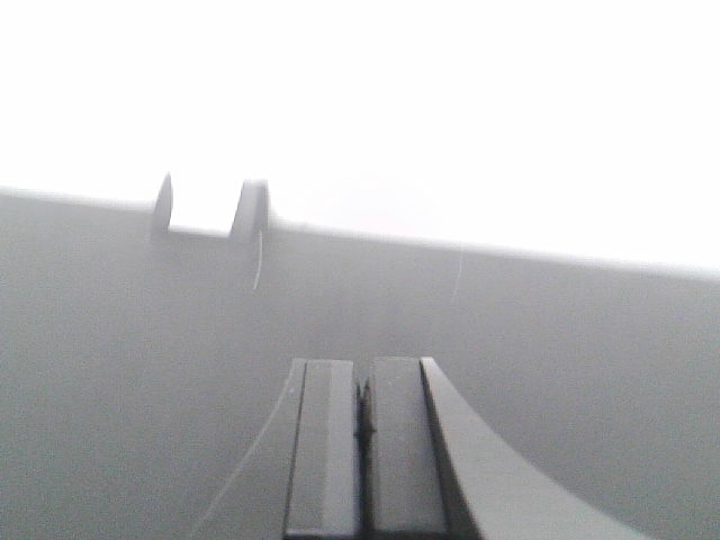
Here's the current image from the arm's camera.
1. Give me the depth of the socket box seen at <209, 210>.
78.9 cm
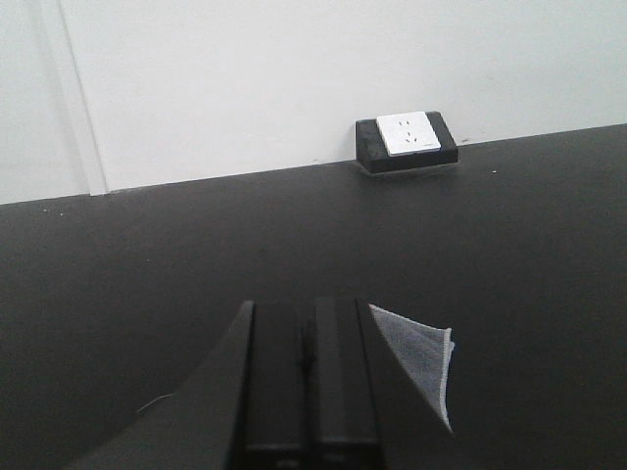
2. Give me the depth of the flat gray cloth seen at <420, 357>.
34.3 cm
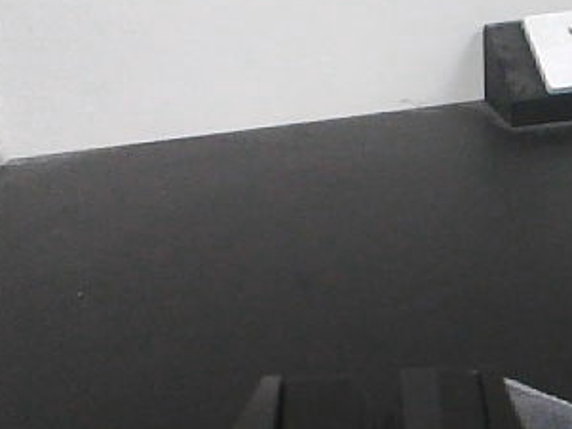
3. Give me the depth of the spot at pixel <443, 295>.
52.1 cm
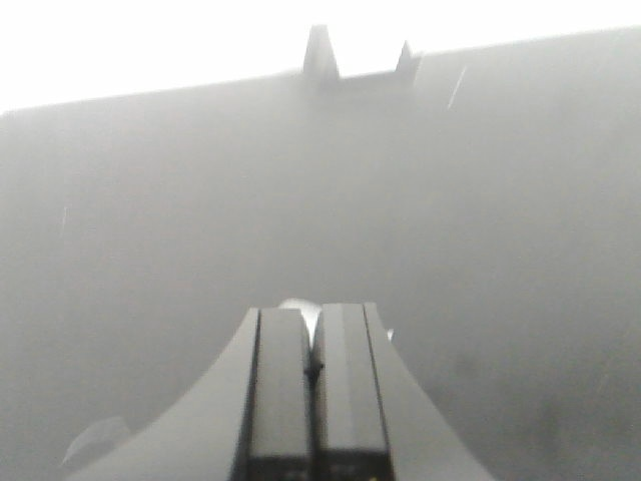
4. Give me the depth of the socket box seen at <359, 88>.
72.6 cm
